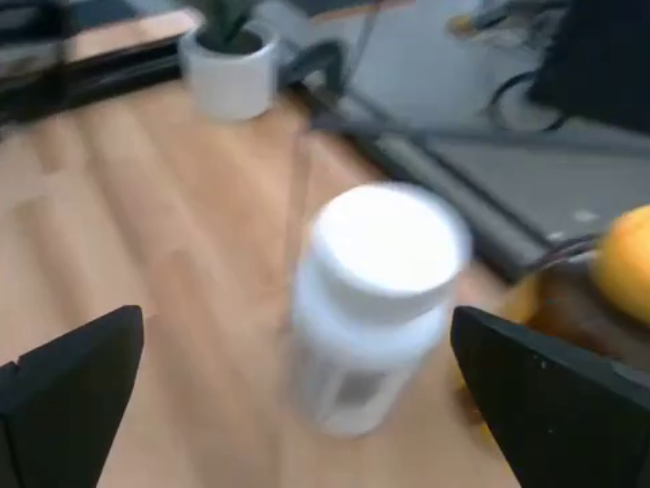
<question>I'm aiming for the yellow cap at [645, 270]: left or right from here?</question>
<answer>Right, judging by the image.</answer>
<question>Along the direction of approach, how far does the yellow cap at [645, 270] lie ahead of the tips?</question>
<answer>Around 1.3 inches forward.</answer>
